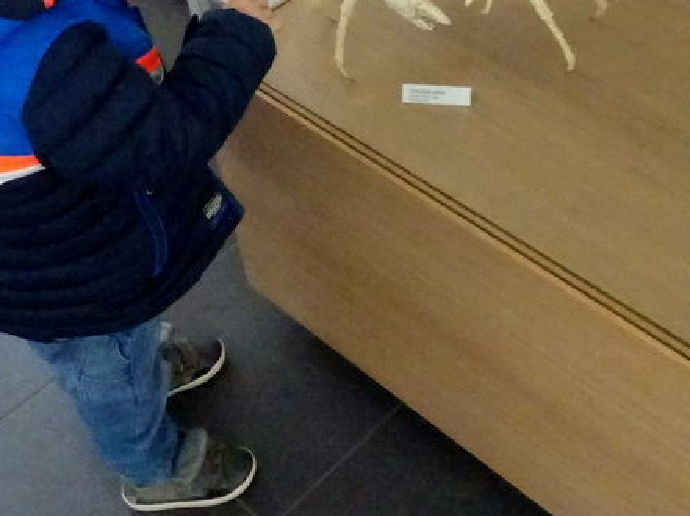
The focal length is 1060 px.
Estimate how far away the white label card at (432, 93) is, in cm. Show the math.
Endpoints: (401, 93), (471, 97)
True size ≈ 8.8 cm
Size in pixels = √((471 − 401)² + (97 − 93)²) = 70 px
Depth = focal length × true size ÷ size in pixels = 1060 × 8.8 ÷ 70 = 133.3 cm
